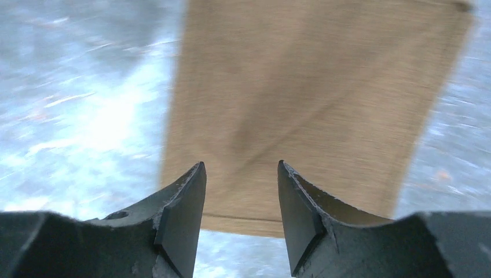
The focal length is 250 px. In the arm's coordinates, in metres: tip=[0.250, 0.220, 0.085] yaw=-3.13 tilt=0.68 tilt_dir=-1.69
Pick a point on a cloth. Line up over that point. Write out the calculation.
Cloth: at (312, 76)
Where the gripper would land: (232, 139)
Gap right in the image ≈ 0.072 m
Gap up in the image ≈ 0.055 m
Image right, in the arm's axes = (cos(yaw), sin(yaw)) = (cos(-3.13), sin(-3.13)) = (-1.000, -0.012)
Image up, in the arm's axes = (-sin(yaw), cos(yaw)) = (0.012, -1.000)
Move = gap right · image right + gap up · image up = 0.072 · (-1.000, -0.012) + 0.055 · (0.012, -1.000) = (-0.071, -0.056) m
Goal = tip + move = (0.250, 0.220) + (-0.071, -0.056) = (0.179, 0.164) m
Length of the move = √((-0.071)² + (-0.056)²) = 0.090 m
Lined up before the move (within 0.02 m)? 0.090 ≥ 0.02, so no
